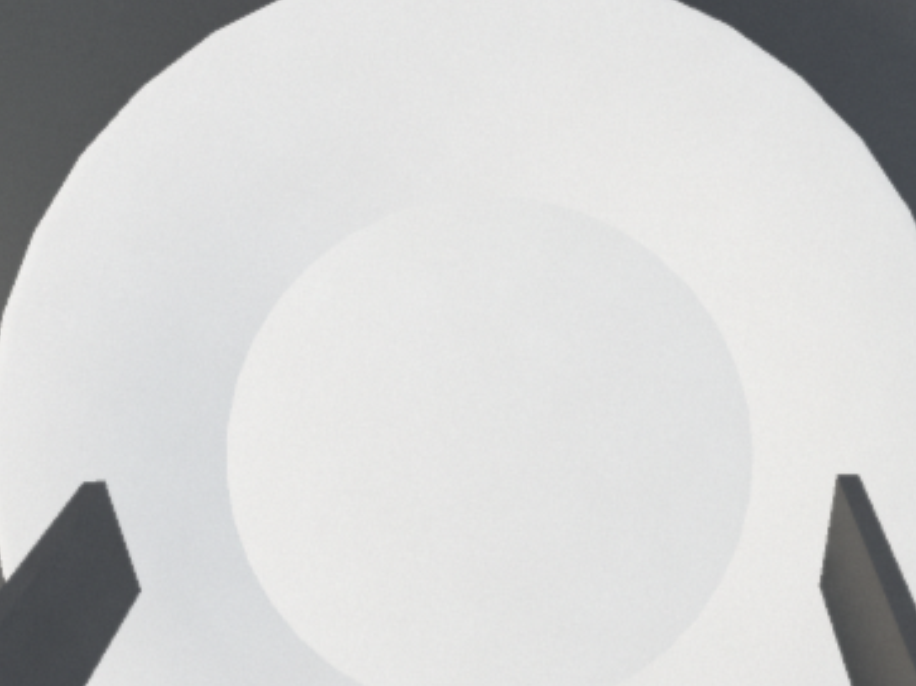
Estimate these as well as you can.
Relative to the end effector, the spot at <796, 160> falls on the right.
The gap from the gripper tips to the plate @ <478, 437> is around 10.7cm.
